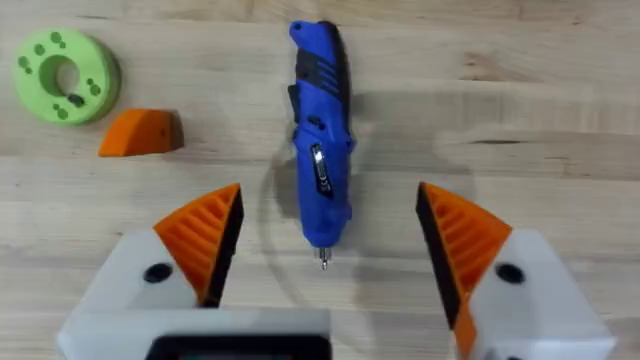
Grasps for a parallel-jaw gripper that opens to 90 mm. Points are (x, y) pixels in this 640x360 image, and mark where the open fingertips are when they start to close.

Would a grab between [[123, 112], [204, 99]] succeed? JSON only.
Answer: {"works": false, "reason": "slips"}

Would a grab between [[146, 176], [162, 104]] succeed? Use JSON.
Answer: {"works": false, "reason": "slips"}

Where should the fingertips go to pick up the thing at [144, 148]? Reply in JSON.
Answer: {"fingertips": [[129, 172], [142, 99]]}

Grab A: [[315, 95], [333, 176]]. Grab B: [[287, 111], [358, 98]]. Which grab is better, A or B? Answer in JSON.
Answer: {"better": "B", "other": "too_narrow"}

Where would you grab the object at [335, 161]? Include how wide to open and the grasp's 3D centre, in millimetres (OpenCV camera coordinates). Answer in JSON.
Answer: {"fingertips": [[283, 140], [365, 132]], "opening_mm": 78, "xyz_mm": [0, -35, 344]}

